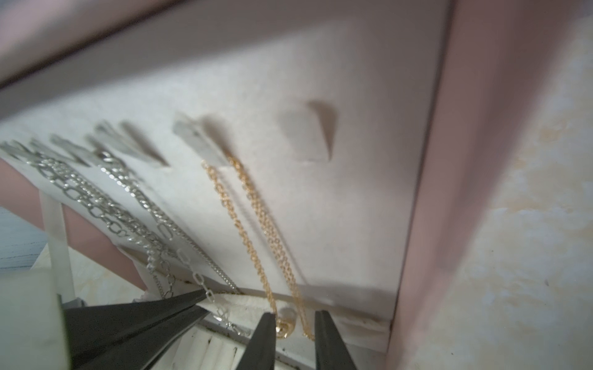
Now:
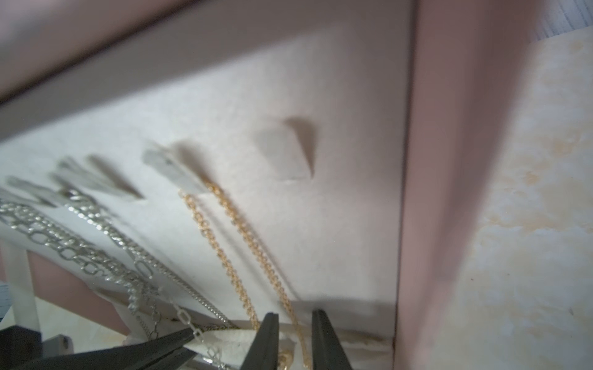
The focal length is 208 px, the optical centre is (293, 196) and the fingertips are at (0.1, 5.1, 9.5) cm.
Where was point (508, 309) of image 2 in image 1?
[490, 281]
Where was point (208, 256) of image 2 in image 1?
[223, 226]
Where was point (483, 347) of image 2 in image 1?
[466, 316]
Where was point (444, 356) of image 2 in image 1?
[433, 332]
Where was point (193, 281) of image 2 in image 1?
[207, 248]
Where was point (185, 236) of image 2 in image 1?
[204, 205]
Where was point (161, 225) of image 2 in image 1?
[183, 193]
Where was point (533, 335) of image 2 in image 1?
[511, 304]
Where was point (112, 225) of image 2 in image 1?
[138, 188]
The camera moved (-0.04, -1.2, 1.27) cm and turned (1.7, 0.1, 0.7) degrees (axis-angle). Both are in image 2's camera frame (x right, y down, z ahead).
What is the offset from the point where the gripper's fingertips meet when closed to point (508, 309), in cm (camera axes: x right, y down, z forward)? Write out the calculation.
Match in image 1: (490, 281)
Lens distortion: small
Without the rotation = (490, 281) rotated by (-1.7, -0.1, -0.7) degrees = (493, 286)
Parallax in y = 286 - 309 = -23 px
Pixels from centre = 286 - 196 = 90 px
Depth = (focal length · move down - pixels from centre · move ahead) / parallax = (208 · (-1.2) - 90 · 1.27) / (-23) = (-249.6 - 114.3) / (-23) = -363.9 / (-23) = 15.8 cm
Right of the camera ≈ 16.5 cm
Down from the camera ≈ 8.0 cm
From the fingertips = (right, down, depth) - fingertips = (16.5, 8.0, 15.8) - (0.1, 5.1, 9.5) = (16.4, 2.9, 6.3) cm
Between the fingers? no
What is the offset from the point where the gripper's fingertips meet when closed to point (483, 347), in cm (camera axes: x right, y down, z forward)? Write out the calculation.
Match in image 1: (466, 316)
Lens distortion: small
Without the rotation = (466, 316) rotated by (-1.7, -0.1, -0.7) degrees = (470, 322)
Parallax in y = 322 - 347 = -25 px
Pixels from centre = 322 - 196 = 126 px
Depth = (focal length · move down - pixels from centre · move ahead) / parallax = (208 · (-1.2) - 126 · 1.27) / (-25) = (-249.6 - 160.02) / (-25) = -409.62 / (-25) = 16.4 cm
Right of the camera ≈ 15.2 cm
Down from the camera ≈ 11.1 cm
From the fingertips = (right, down, depth) - fingertips = (15.2, 11.1, 16.4) - (0.1, 5.1, 9.5) = (15.1, 6.0, 6.9) cm
Between the fingers? no
